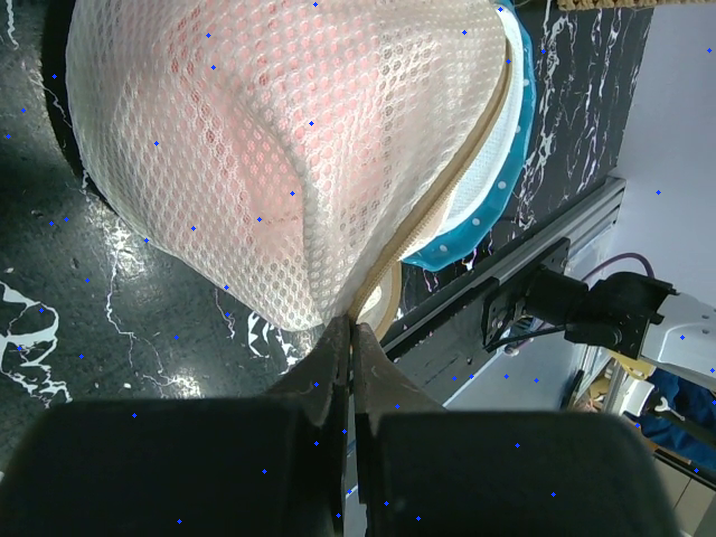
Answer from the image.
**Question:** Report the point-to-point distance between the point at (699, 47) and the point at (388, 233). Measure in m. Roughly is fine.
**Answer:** Approximately 0.67 m.

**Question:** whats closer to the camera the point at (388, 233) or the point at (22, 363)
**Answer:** Looks like the point at (388, 233).

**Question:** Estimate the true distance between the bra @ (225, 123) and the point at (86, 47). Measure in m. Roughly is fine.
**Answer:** My estimate is 0.06 m.

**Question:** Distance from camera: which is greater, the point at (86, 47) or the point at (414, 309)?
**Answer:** The point at (414, 309), I'd say.

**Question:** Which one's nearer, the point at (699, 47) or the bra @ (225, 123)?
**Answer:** It looks like the bra @ (225, 123) is nearer.

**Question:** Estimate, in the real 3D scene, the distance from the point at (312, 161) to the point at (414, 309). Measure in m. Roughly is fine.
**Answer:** 0.30 m or so.

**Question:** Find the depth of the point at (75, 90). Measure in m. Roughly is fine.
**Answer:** I'd say 0.15 m.

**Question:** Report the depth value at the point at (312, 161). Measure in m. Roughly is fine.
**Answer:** Estimated at 0.13 m.

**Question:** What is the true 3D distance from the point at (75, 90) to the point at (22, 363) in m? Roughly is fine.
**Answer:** They're about 0.12 m apart.

